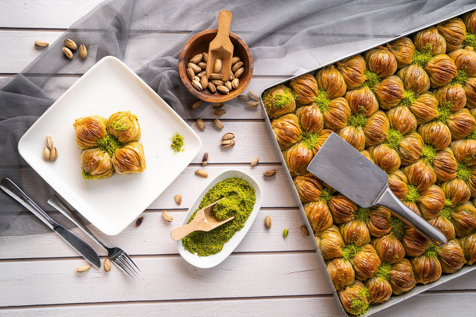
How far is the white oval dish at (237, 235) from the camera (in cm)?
99.3
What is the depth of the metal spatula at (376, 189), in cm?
96.5
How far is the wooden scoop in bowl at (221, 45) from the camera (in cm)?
97.7
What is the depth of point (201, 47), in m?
0.986
